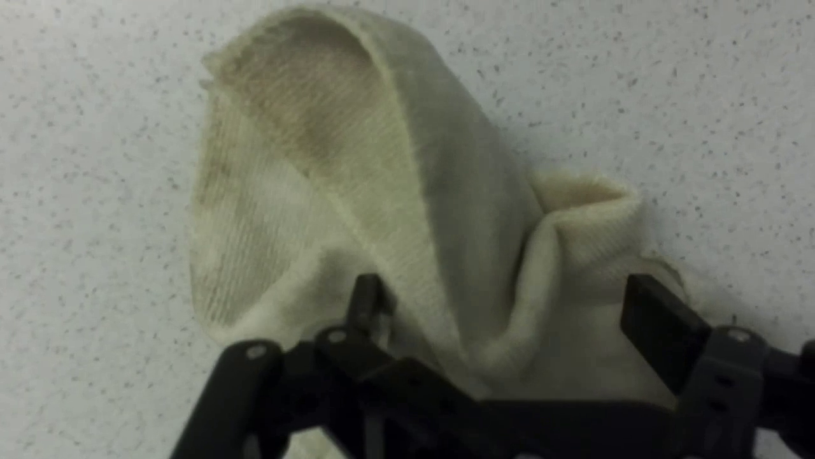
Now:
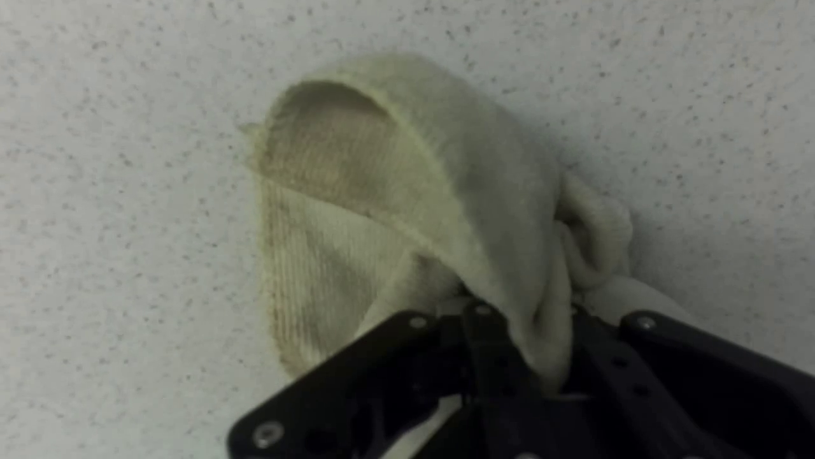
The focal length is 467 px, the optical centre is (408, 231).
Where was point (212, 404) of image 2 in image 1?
hidden
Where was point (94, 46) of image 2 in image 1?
[156, 79]
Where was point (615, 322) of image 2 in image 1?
moved
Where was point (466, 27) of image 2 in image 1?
[495, 66]
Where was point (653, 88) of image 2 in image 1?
[669, 124]
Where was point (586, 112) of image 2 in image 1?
[607, 145]
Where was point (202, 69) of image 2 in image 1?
hidden
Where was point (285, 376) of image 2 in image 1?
hidden
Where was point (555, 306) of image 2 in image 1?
on the gripper
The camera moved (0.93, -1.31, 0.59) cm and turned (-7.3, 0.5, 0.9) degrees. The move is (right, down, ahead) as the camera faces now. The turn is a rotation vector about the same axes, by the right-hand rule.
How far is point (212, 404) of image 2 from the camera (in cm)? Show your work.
In image 1: hidden, so can't triangulate
Depth ≈ 19.2 cm
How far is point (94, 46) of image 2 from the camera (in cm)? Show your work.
In image 1: (156, 79)
Lens distortion: small
Without the rotation = (156, 79) rotated by (7.3, -0.5, -0.9) degrees = (135, 13)
Parallax in x = 135 − 94 = 41 px
Pixels from centre = 135 − 408 = -273 px
Depth = (focal length × move right − pixels from centre × move ahead) / parallax = (467 × 0.93 − (-273) × 0.59) / 41 = (434.31 − (-161.07)) / 41 = 595.38 / 41 = 14.5 cm
